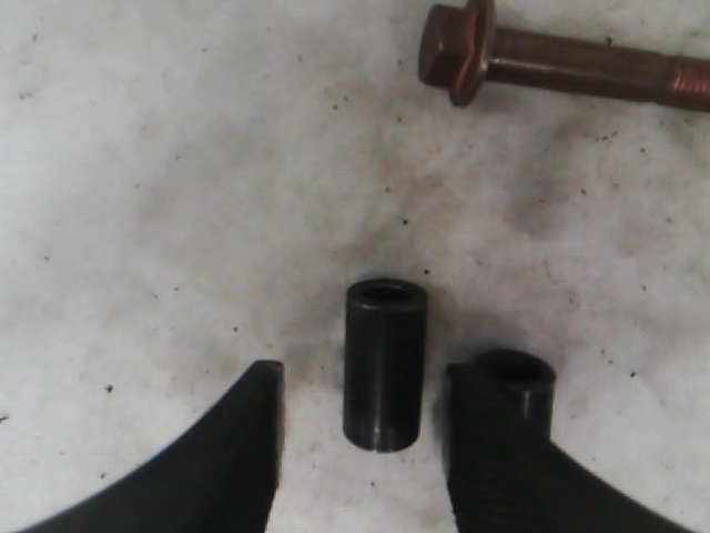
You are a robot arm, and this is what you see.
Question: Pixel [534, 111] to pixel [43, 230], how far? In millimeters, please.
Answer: Roughly 107 mm in a straight line.

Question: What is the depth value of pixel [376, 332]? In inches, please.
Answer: 4.4 in or so.

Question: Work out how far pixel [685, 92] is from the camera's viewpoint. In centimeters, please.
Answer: The camera is 10.4 cm from pixel [685, 92].

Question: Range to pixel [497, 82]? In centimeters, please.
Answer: 10.3 cm or so.

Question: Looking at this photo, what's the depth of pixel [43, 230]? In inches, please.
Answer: It's about 4.7 in away.

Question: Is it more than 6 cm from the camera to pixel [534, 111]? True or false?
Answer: True.

